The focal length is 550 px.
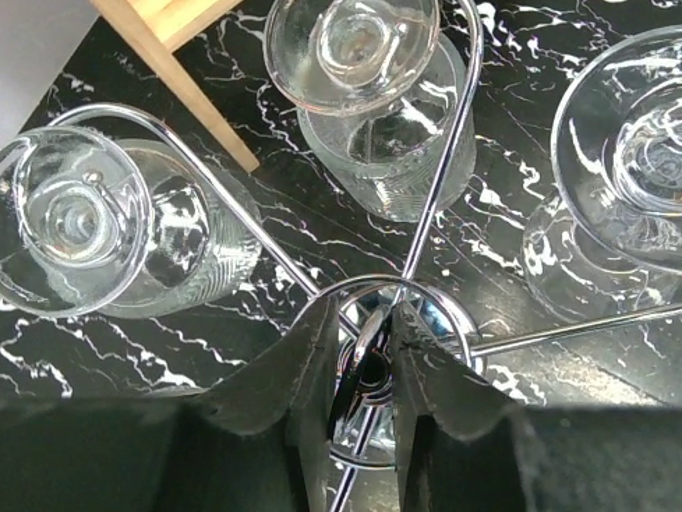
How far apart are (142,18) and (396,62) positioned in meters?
0.219

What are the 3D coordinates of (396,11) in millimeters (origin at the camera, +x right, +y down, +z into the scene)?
(17, -75, 163)

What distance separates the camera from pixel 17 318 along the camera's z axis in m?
0.529

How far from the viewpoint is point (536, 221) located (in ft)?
1.570

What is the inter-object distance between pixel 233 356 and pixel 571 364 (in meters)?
0.295

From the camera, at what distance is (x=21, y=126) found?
566mm

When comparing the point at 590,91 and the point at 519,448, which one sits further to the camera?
the point at 590,91

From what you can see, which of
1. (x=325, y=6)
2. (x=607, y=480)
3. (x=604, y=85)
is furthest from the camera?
(x=325, y=6)

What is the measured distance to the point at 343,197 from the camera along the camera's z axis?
508 millimetres

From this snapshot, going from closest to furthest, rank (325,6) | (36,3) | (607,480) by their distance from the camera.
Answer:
(607,480), (325,6), (36,3)

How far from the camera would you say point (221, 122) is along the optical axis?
0.421 metres

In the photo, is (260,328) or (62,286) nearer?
(62,286)

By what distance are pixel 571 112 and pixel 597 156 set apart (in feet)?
0.047

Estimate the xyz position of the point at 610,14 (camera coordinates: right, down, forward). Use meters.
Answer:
(0.261, -0.234, 0.505)

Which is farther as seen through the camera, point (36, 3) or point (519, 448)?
point (36, 3)

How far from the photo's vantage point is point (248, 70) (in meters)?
0.544

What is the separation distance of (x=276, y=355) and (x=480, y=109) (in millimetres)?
458

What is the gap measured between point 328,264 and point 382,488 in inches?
7.78

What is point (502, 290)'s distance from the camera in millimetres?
474

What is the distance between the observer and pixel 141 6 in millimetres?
320

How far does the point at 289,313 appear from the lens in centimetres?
49.6

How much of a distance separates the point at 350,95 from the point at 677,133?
9.3 centimetres

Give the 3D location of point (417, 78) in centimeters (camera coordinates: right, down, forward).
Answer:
(2.4, -5.6, 17.0)
